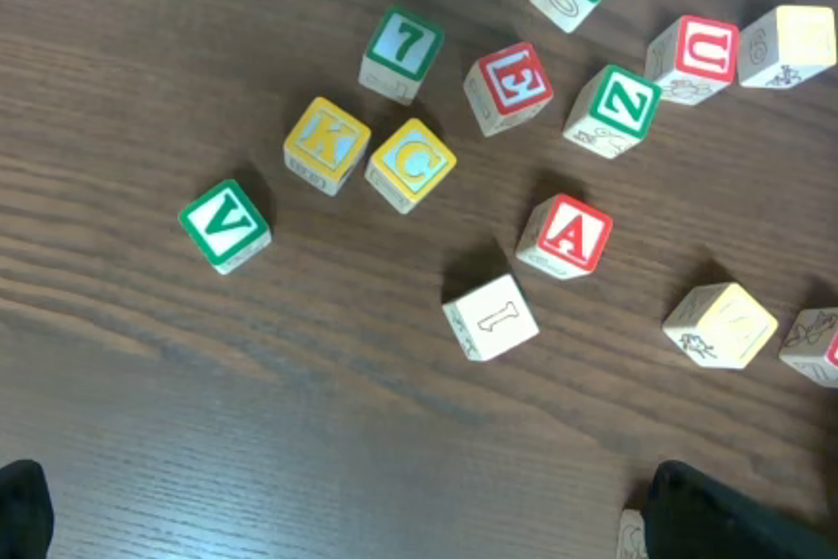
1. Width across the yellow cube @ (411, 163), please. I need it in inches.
Approximately 1.5 inches.
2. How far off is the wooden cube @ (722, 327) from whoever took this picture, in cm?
Approximately 28.5 centimeters.
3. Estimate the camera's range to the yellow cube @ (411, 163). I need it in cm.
28.3 centimeters or so.
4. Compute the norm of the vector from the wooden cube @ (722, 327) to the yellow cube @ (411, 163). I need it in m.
Estimated: 0.163 meters.
